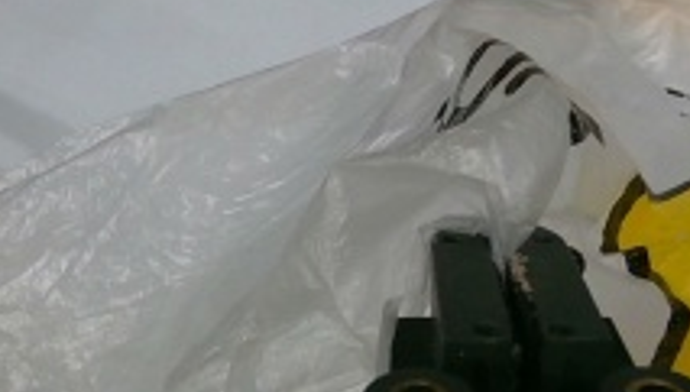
What distance separates the surface at column 526, row 361 from the camera, in millimetres? Roughly is fine. Just the number.
80
What distance separates the surface at column 147, row 170 from the camera, in millimetres? Roughly is fine. Just the number.
272
What distance separates the surface at column 105, row 309 from the camera, in millimetres? Roughly is fine. Just the number.
269
